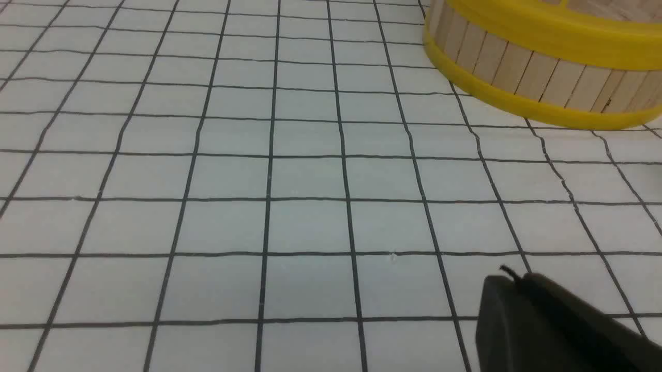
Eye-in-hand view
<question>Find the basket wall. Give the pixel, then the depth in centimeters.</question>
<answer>(538, 67), 33 cm</answer>
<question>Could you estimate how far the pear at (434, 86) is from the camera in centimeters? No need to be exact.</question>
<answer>I don't see the pear anywhere in the frame.</answer>
